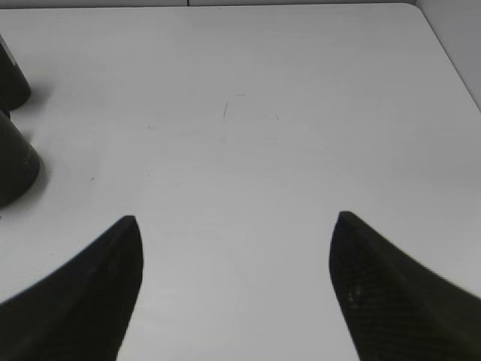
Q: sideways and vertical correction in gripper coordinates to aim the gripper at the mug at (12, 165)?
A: Left: 215 millimeters; down: 75 millimeters.
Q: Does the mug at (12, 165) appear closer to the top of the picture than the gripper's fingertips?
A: Yes.
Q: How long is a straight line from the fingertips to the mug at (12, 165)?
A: Approx. 327 millimeters.
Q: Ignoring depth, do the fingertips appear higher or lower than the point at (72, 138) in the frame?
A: Lower.
